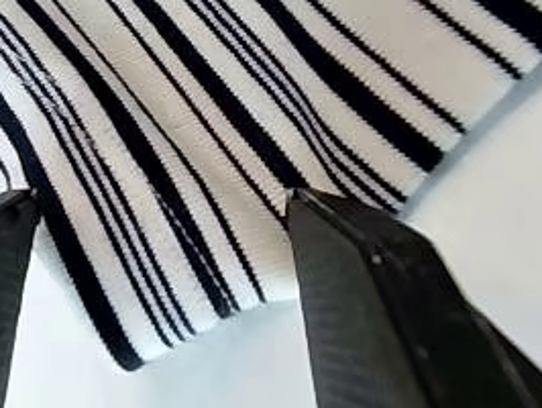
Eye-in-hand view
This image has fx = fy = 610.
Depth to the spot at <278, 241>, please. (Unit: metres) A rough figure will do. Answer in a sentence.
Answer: The spot at <278, 241> is at a depth of 0.11m.
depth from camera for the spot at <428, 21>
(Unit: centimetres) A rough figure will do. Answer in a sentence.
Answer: From the lens, the spot at <428, 21> is about 10cm away.
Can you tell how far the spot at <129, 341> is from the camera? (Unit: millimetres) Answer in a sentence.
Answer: The depth of the spot at <129, 341> is 110mm.
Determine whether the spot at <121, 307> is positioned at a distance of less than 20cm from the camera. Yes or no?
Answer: Yes
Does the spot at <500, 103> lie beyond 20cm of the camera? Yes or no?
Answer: No
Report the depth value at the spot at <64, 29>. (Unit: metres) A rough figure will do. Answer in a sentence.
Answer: The distance between the lens and the spot at <64, 29> is 0.12m.
